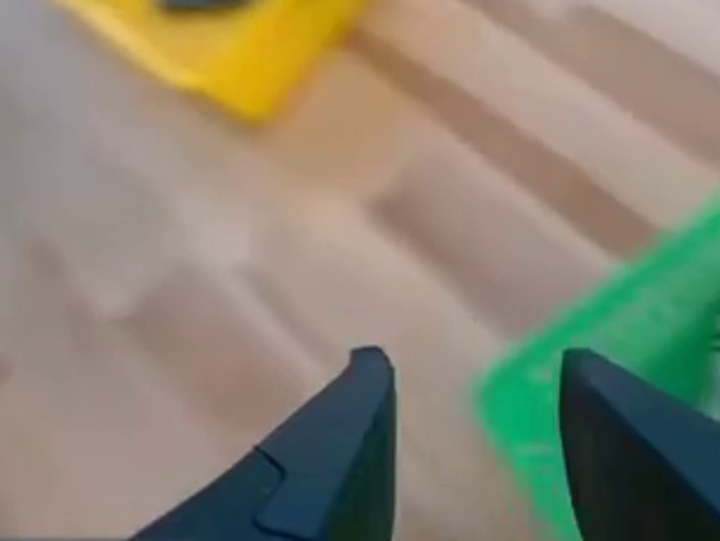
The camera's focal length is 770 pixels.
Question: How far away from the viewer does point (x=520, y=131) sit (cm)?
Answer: roughly 26.8 centimetres

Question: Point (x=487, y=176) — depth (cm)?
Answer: roughly 26.7 centimetres

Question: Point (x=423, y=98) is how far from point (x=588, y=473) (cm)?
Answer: roughly 21.2 centimetres

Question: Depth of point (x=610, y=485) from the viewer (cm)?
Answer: roughly 8.4 centimetres

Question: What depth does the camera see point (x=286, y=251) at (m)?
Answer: roughly 0.281 metres

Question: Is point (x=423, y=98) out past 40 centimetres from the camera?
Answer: no

